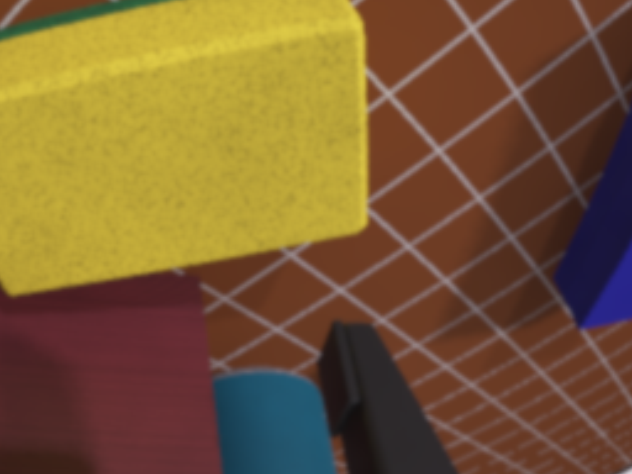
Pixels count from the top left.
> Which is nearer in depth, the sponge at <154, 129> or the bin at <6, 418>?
The sponge.
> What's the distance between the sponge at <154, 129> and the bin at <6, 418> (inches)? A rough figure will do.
Approx. 3 in.
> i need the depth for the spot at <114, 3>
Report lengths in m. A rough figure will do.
Approx. 0.14 m.
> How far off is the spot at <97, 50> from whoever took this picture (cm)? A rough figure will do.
Approx. 13 cm.
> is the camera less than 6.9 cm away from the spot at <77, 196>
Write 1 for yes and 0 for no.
0
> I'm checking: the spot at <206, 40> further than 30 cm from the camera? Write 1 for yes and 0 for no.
0
